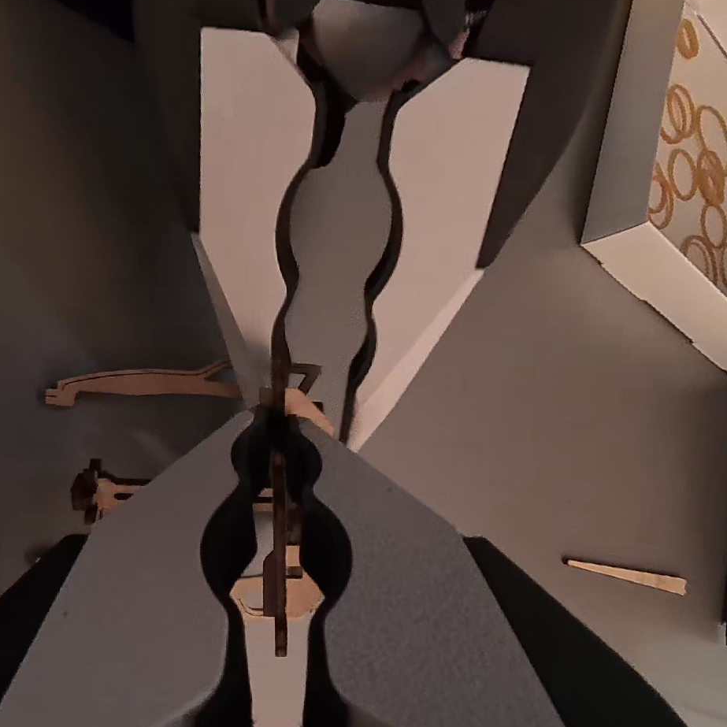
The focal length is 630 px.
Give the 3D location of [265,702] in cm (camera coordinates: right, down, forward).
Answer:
(-3.4, 11.3, 19.3)

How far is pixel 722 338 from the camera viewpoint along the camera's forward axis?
379 mm

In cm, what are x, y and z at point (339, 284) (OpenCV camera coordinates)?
(-1.2, -2.6, 24.0)

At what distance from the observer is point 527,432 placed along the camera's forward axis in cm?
29.4

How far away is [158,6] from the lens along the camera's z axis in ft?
0.444

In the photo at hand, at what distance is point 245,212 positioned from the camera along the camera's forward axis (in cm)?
15.0

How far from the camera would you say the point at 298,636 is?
20.5 centimetres

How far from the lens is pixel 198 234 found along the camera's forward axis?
6.00 inches

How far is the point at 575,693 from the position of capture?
0.229 feet

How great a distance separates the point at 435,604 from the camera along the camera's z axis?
81 millimetres

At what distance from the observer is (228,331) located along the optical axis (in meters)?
0.165
